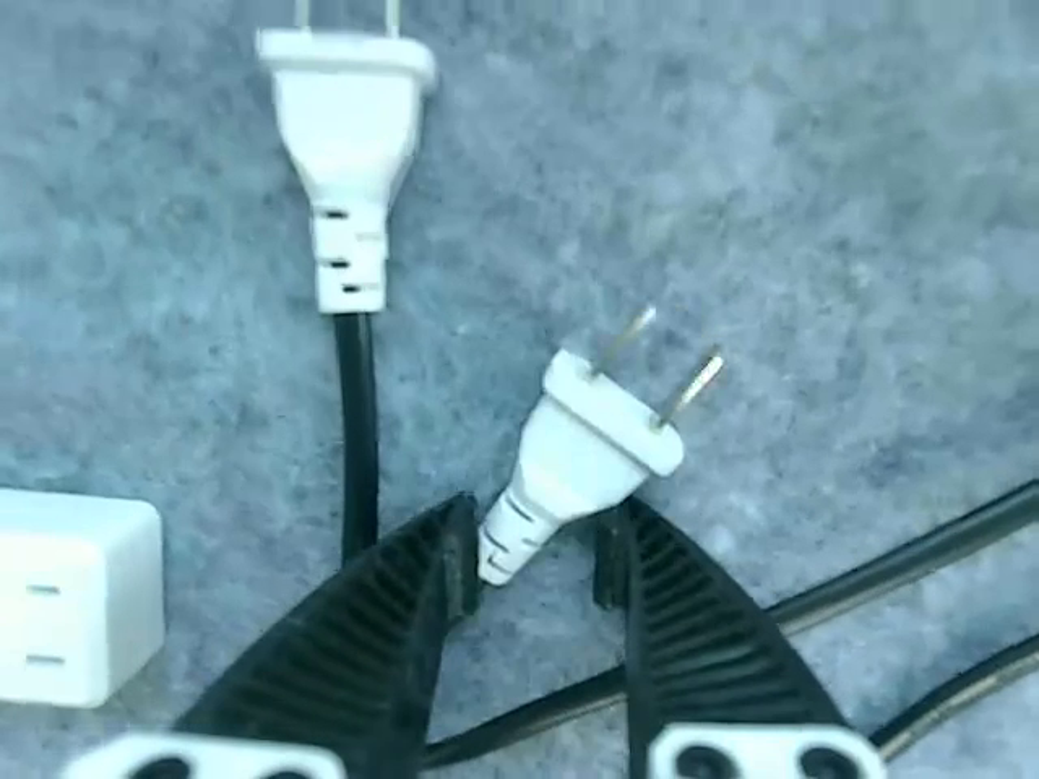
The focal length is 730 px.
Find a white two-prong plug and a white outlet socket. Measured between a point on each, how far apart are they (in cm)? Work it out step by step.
White two-prong plug: pixel (593, 440), depth ≈ 11.7 cm
White outlet socket: pixel (73, 602), depth ≈ 12.1 cm
Offset in the image plane ≈ 9.0 cm
Depth offset = 12.1 - 11.7 = 0.4 cm
Total distance = √(offset in the image plane² + depth offset²) = √(9.0² + 0.4²) = 9.0 cm
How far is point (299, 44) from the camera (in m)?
0.114
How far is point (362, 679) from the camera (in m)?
0.087
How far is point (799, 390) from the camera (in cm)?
12.7
